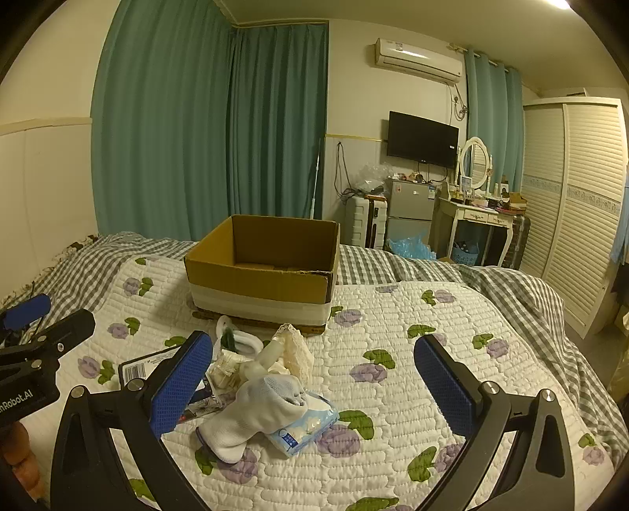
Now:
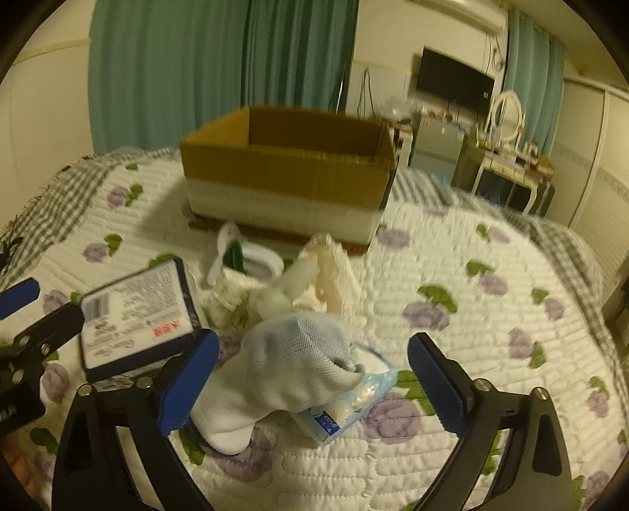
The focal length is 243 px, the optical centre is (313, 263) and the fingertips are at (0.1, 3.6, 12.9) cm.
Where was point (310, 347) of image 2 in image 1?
[270, 391]
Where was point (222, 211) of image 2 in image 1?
[217, 307]
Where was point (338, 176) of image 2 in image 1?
[294, 284]
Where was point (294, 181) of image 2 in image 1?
[265, 288]
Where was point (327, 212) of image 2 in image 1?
[290, 308]
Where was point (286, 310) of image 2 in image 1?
[262, 374]
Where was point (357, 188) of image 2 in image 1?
[308, 291]
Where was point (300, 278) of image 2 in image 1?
[271, 354]
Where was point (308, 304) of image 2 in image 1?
[276, 370]
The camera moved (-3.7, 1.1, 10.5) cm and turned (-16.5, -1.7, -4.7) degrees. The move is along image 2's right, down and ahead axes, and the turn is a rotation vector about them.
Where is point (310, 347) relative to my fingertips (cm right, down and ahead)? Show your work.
In image 1: (270, 391)
Lens distortion: too large to triangulate
Depth by eye ≈ 10.9 cm
Right of the camera ≈ -0.2 cm
Down from the camera ≈ 4.0 cm
Offset = (right, down, depth) − fingertips = (-0.2, 4.0, 10.9) − (0.1, 3.6, 12.9) = (-0.3, 0.4, -2.0) cm
Would the fingertips close on that exact spot? yes
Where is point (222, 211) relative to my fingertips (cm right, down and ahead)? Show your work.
In image 1: (217, 307)
Lens distortion: too large to triangulate
Depth by eye ≈ 24.7 cm
Right of the camera ≈ -10.0 cm
Down from the camera ≈ -5.7 cm
Offset = (right, down, depth) − fingertips = (-10.0, -5.7, 24.7) − (0.1, 3.6, 12.9) = (-10.1, -9.3, 11.8) cm
Would the fingertips close on that exact spot? no
